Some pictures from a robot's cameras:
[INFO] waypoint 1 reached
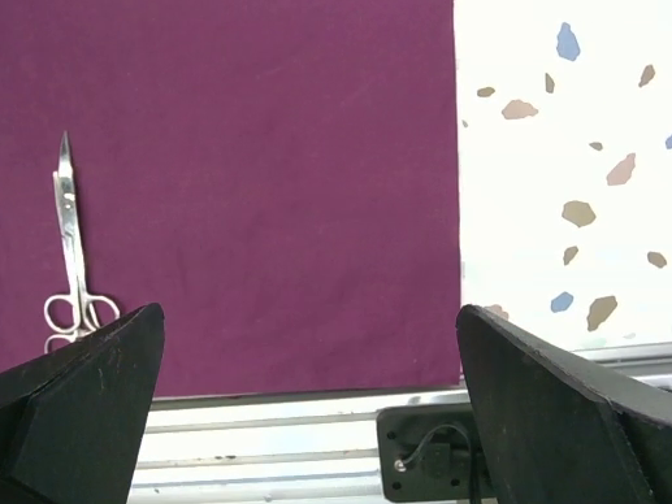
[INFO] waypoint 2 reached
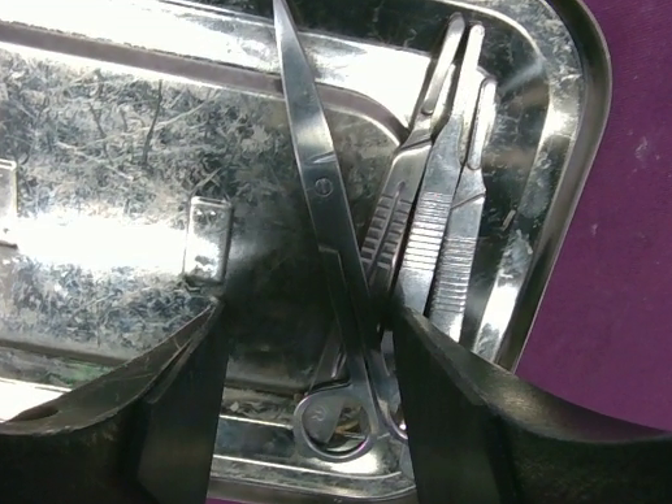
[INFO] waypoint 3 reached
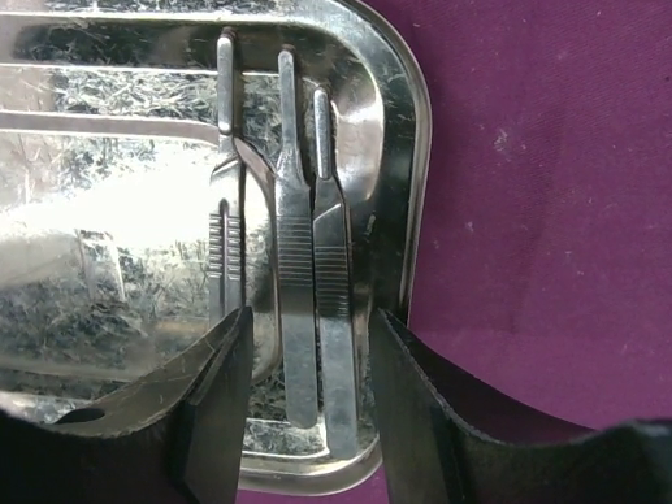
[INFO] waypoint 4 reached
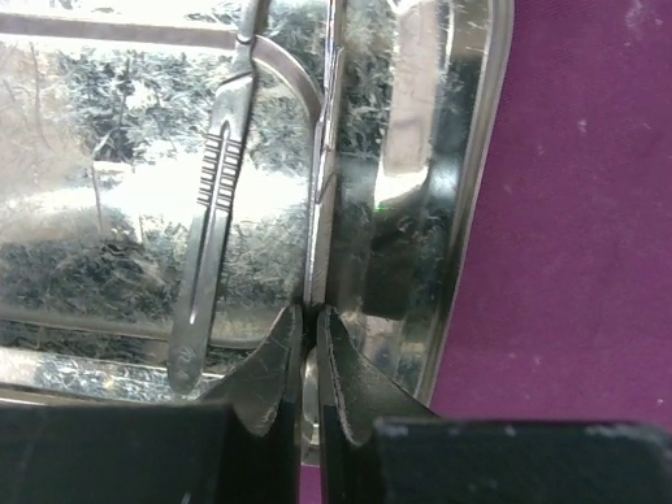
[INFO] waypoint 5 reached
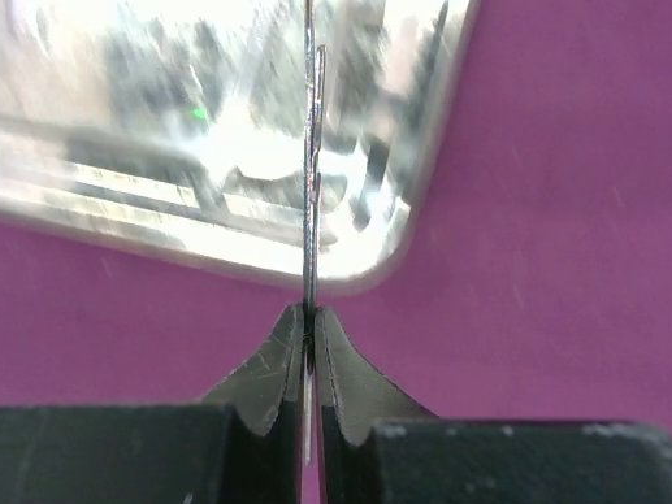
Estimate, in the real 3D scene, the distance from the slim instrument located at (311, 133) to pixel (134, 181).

approximately 7.6 centimetres

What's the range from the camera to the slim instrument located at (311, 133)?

approximately 18.6 centimetres

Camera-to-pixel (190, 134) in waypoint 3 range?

approximately 12.9 centimetres

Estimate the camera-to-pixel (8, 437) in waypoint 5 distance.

approximately 3.1 centimetres

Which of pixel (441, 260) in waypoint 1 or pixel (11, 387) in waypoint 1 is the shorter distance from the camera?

pixel (11, 387) in waypoint 1

